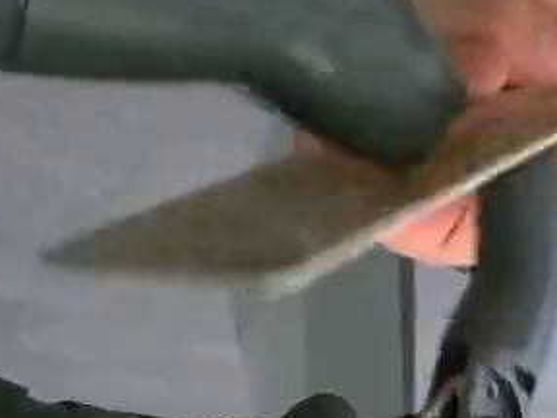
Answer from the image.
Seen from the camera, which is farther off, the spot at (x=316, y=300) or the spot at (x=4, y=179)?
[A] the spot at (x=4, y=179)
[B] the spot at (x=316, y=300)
A

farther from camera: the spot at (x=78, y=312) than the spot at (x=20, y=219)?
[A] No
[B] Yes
B

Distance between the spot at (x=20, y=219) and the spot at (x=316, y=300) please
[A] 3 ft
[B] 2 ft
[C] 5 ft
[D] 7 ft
C

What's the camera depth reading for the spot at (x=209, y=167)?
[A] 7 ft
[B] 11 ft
A

